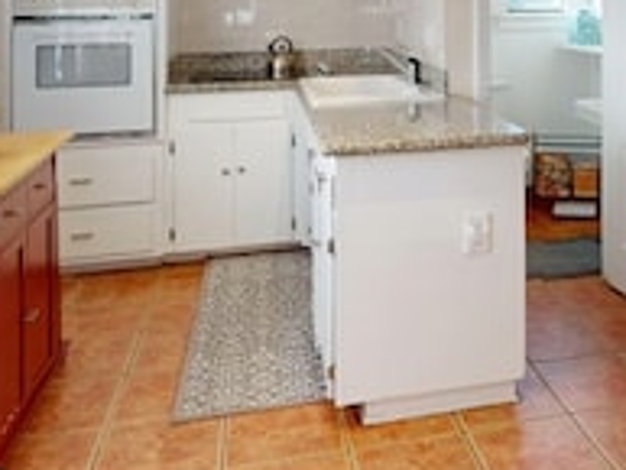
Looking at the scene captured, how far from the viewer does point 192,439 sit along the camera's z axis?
2.71 metres

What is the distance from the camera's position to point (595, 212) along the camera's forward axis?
492cm

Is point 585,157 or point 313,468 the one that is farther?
point 585,157

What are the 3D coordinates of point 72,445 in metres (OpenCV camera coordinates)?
(-0.68, 0.60, 2.74)

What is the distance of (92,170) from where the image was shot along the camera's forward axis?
13.9ft

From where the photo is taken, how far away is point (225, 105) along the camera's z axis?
428 cm

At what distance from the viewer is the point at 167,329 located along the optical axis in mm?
3618

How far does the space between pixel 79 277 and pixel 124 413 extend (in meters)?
1.59

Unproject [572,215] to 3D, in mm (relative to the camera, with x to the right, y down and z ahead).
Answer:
(1682, -123, 4938)

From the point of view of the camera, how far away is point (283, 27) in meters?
4.74

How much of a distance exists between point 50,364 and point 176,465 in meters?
0.75

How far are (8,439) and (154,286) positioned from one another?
157 cm

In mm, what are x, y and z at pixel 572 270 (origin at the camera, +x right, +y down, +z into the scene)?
(1335, 180, 3949)

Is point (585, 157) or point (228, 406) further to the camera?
point (585, 157)

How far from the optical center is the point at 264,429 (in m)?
2.73

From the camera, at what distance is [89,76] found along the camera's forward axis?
13.7 ft

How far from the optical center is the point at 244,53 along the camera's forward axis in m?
4.77

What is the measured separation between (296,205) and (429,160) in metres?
1.89

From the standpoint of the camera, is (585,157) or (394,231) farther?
(585,157)

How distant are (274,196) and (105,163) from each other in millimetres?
844

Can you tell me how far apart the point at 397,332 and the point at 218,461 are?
63 cm
